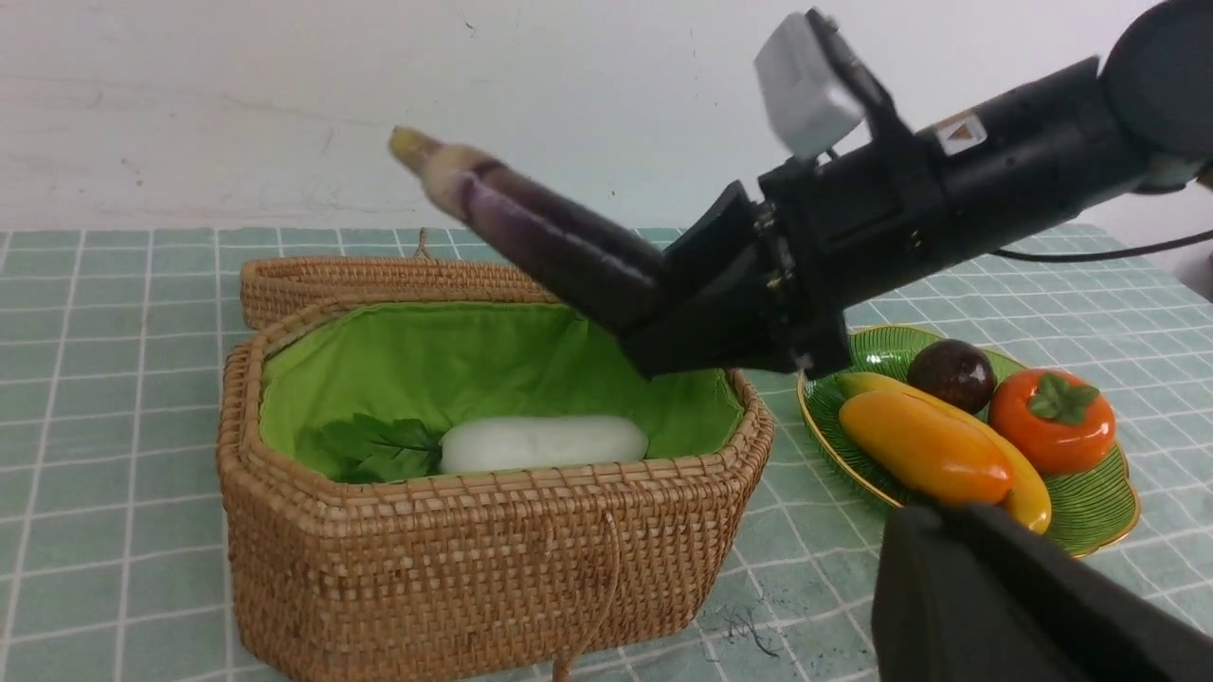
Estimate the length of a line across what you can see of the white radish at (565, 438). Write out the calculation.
Physical size ≈ 11.9 cm
Opposite edges: (441, 447), (643, 434)
Apparent size = √((643 − 441)² + (447 − 434)²) = 202 px
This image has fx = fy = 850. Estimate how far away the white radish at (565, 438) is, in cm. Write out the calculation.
Distance = focal length × physical size ÷ apparent size = 850 × 11.9 ÷ 202 = 50.1 cm
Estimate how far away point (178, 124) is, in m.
0.682
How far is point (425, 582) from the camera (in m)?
0.378
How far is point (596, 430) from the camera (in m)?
0.500
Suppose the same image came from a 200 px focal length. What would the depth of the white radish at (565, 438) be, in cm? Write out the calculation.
Distance = focal length × physical size ÷ apparent size = 200 × 11.9 ÷ 202 = 11.8 cm
